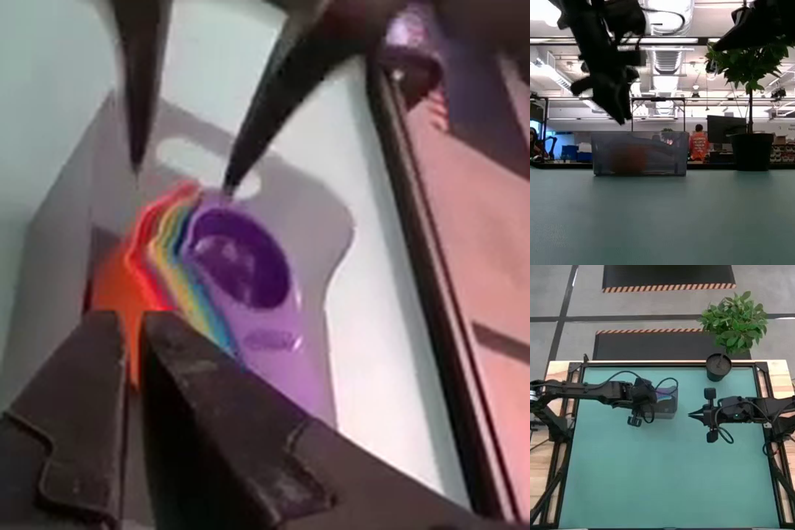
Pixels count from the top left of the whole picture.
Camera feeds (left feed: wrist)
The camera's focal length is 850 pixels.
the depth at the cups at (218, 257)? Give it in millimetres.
348 mm

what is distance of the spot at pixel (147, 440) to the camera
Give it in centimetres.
9.7 cm

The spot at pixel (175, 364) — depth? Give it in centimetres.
8.9 cm

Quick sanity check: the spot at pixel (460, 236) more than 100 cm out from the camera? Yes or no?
Yes

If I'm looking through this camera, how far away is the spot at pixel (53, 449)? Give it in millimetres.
68 mm

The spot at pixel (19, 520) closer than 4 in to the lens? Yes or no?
Yes

